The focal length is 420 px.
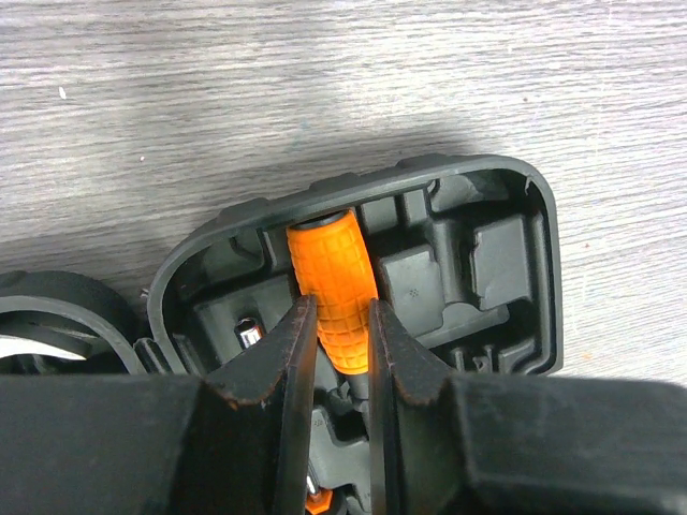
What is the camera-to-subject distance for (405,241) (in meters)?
0.156

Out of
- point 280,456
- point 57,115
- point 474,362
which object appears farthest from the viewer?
point 474,362

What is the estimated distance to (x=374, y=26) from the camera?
140mm

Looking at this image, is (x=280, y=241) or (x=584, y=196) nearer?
(x=280, y=241)

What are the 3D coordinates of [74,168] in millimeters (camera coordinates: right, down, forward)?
(-88, -29, 136)

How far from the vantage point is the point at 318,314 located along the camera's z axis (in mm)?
149

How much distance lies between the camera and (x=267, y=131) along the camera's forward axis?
146 mm

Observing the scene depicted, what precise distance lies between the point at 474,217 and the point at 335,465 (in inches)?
4.85

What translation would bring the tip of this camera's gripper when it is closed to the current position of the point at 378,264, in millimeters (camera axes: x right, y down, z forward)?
(15, -15, 3)

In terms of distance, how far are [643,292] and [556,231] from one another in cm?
11.5

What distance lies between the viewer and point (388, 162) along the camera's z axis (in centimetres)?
16.2

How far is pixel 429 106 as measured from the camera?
0.156 m

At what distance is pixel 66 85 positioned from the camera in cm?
12.6

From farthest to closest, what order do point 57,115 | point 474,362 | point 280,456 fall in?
point 474,362 → point 57,115 → point 280,456

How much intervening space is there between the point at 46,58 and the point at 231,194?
0.216 feet

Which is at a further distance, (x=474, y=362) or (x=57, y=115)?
(x=474, y=362)

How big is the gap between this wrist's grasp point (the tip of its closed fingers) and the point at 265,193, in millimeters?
49

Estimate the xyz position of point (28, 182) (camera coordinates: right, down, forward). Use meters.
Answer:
(-0.102, -0.025, 0.134)

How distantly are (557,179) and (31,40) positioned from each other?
19.6cm

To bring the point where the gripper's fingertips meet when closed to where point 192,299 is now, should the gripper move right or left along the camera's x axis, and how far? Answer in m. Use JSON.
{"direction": "left", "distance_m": 0.051}

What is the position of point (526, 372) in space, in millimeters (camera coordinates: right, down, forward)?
(80, 50, 184)

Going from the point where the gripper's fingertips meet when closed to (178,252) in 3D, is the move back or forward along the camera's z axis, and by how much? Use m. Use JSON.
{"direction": "back", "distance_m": 0.021}

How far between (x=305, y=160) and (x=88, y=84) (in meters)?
0.071

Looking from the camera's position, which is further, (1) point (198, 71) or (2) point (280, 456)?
(1) point (198, 71)

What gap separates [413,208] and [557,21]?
0.289ft

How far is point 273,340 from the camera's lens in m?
0.101

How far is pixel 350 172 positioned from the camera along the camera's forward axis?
15.9 cm
